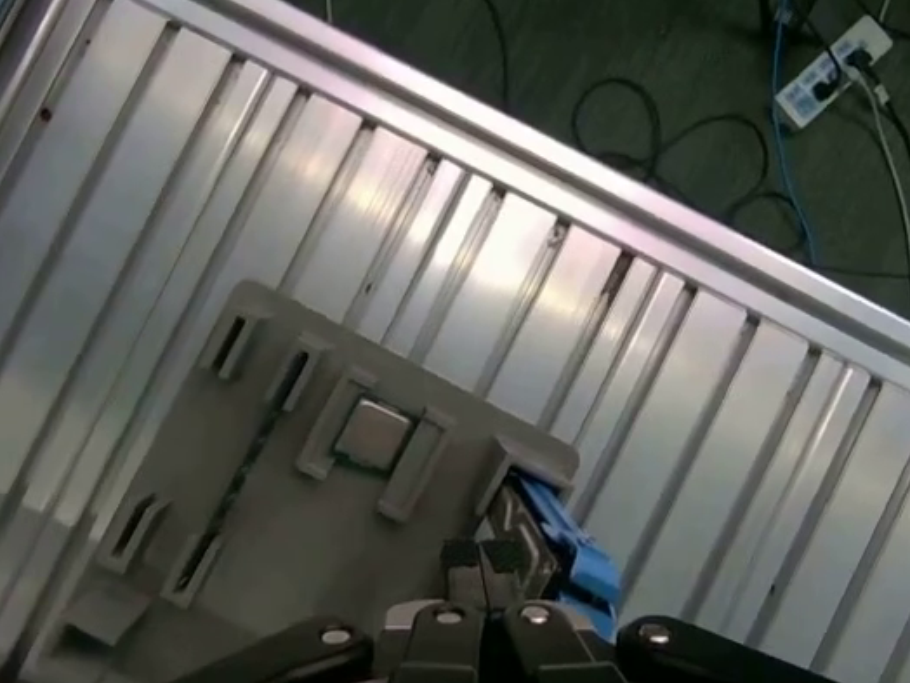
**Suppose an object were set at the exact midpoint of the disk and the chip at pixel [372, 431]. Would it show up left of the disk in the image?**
yes

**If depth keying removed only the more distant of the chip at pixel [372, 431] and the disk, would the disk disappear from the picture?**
no

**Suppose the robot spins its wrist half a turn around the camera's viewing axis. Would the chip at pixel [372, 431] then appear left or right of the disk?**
right

